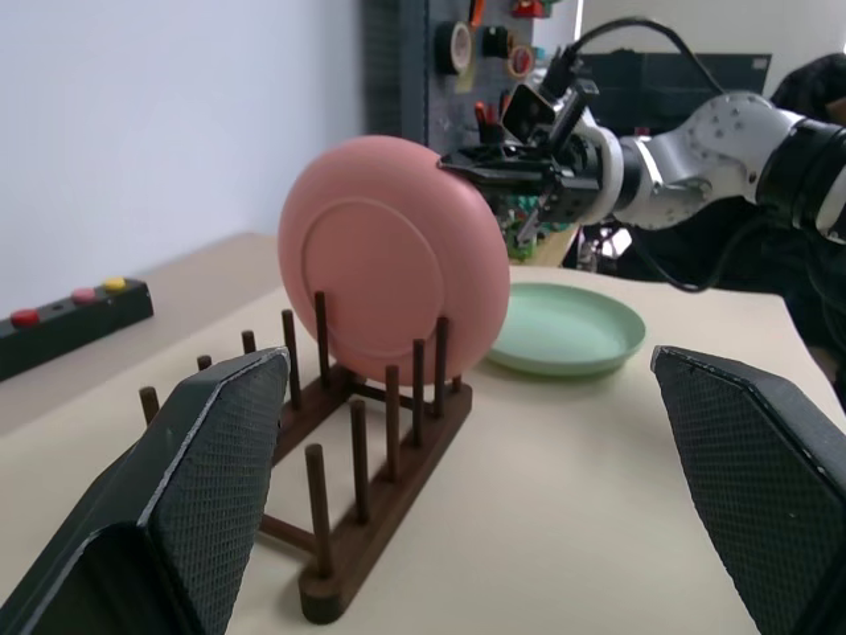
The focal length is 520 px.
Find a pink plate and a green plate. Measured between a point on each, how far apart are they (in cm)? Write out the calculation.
Pink plate: pixel (384, 232), depth ≈ 30.9 cm
Green plate: pixel (562, 331), depth ≈ 51.1 cm
Difference across the image ≈ 17.1 cm
Depth difference = 51.1 − 30.9 = 20.2 cm
Total distance = √(difference across the image² + depth difference²) = √(17.1² + 20.2²) = 26.5 cm
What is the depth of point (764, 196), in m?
0.33
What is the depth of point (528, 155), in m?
0.33
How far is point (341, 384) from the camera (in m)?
0.39
